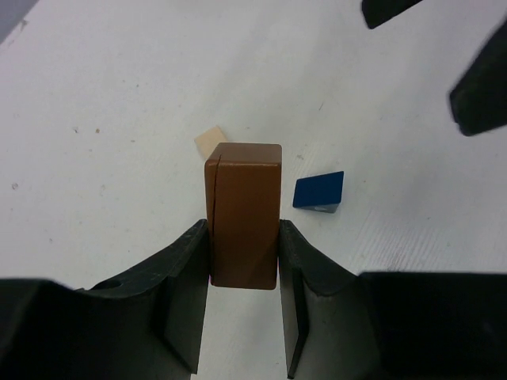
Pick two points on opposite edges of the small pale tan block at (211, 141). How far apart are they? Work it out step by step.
True size ≈ 3.2 cm
Endpoints: (198, 150), (223, 134)
Size in the image = sqrt((223 - 198)^2 + (150 - 134)^2) = 30 px
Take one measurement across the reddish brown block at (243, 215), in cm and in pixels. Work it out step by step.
True size ≈ 3.1 cm
Endpoints: (208, 214), (279, 217)
Size in the image = sqrt((279 - 208)^2 + (217 - 214)^2) = 71 px
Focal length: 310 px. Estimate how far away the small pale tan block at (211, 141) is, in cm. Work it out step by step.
Depth = focal length * true size / size in the image = 310 * 3.2 / 30 = 33.1 cm
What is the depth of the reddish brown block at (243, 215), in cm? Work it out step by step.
Depth = focal length * true size / size in the image = 310 * 3.1 / 71 = 13.5 cm
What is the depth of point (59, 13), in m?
0.429
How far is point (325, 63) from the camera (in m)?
0.361
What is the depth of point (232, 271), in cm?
14.5
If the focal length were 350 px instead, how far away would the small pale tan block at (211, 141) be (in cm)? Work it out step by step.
Depth = focal length * true size / size in the image = 350 * 3.2 / 30 = 37.3 cm
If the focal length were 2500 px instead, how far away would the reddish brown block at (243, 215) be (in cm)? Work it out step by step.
Depth = focal length * true size / size in the image = 2500 * 3.1 / 71 = 109.2 cm
